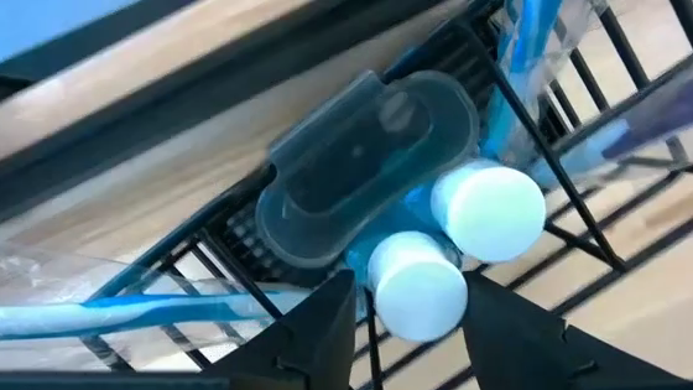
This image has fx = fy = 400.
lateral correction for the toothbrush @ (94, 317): 71mm to the left.
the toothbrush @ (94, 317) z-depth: 87mm.
